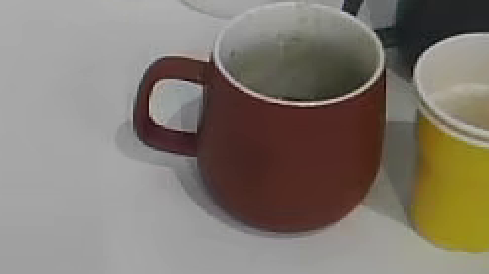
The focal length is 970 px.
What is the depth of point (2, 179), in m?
0.51
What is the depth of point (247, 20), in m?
0.47
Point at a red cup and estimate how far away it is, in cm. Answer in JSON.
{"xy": [287, 139], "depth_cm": 42.8}
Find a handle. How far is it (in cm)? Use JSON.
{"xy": [171, 68], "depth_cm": 46.8}
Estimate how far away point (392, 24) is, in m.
0.59
